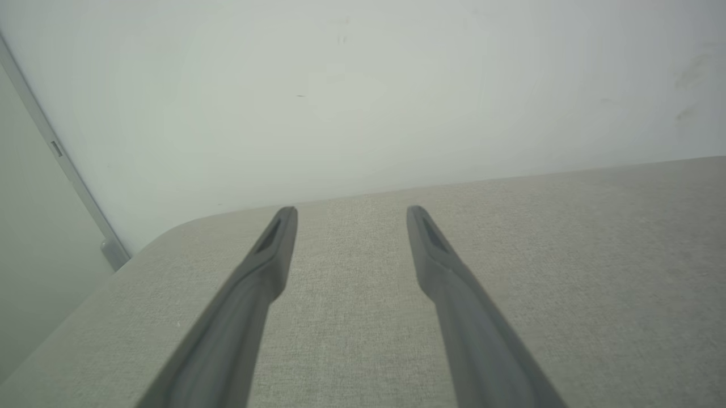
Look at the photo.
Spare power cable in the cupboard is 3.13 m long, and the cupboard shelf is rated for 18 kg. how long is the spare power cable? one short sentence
The spare power cable is 3.13 m long.
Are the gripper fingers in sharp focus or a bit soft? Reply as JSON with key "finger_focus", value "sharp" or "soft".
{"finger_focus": "soft"}
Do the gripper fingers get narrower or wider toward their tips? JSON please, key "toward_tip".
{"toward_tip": "narrower"}
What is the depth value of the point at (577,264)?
approx. 26.3 centimeters
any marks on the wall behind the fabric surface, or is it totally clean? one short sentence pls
It has a few faint smudges and marks, most visibly toward the right.
